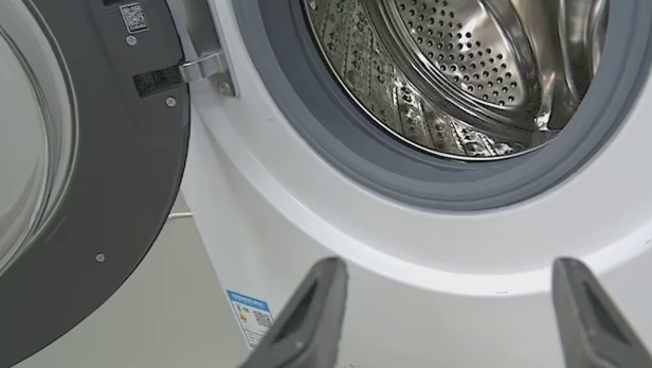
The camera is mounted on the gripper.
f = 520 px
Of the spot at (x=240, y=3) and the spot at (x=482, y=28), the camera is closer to the spot at (x=240, y=3).
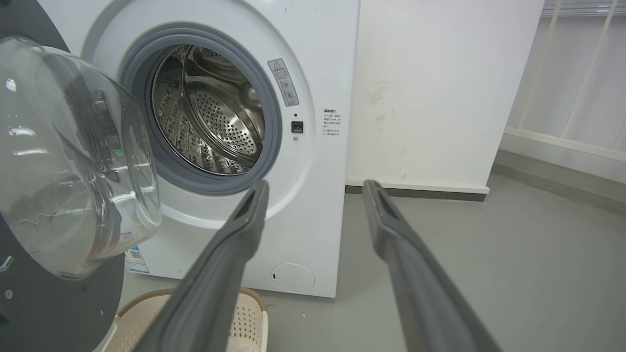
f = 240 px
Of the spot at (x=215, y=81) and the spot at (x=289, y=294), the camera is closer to the spot at (x=289, y=294).
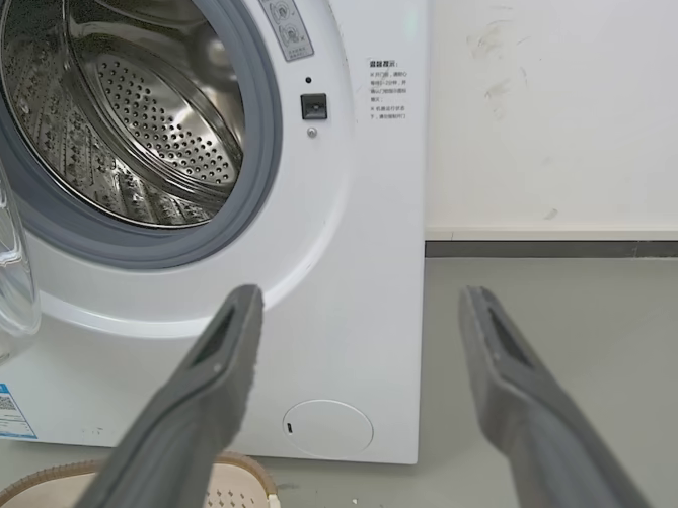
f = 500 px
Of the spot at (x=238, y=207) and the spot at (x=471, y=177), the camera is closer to the spot at (x=238, y=207).
